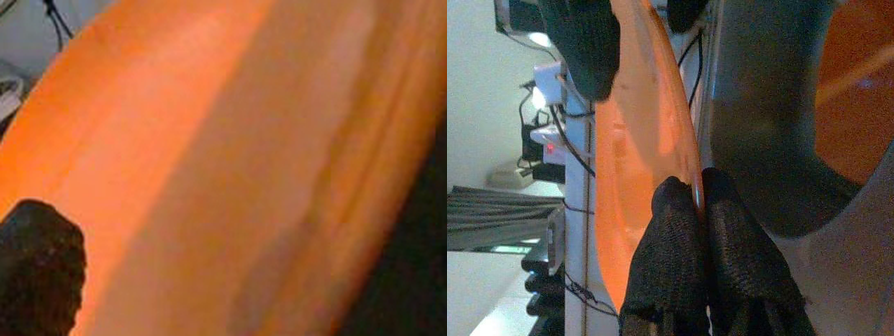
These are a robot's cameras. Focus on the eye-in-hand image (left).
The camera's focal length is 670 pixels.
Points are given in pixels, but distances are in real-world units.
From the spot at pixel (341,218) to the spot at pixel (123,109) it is 16.9 cm.
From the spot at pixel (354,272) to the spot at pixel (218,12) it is 14.6 cm.
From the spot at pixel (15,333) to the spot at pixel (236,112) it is 11.0 cm.
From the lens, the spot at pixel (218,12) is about 21.1 cm away.
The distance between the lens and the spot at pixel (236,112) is 17.5 cm.
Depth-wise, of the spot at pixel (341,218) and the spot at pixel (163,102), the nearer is the spot at pixel (341,218).
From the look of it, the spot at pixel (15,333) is 7.5 cm from the camera.
